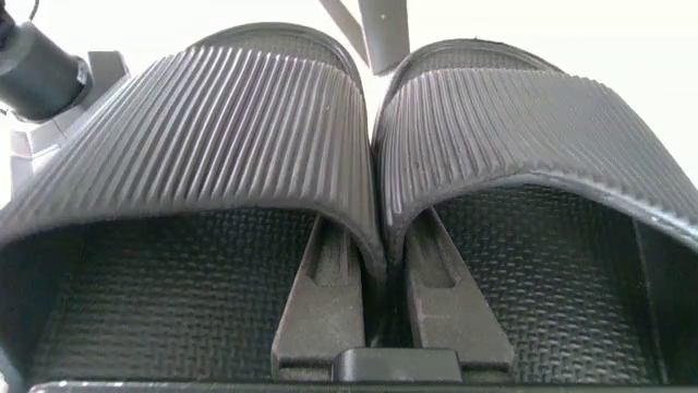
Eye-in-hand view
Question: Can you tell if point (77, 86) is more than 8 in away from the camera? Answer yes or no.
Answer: yes

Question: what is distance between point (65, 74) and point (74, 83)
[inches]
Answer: about 0.4 in

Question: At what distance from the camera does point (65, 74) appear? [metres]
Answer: about 0.355 m

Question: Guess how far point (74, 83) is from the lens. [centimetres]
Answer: about 36.3 cm

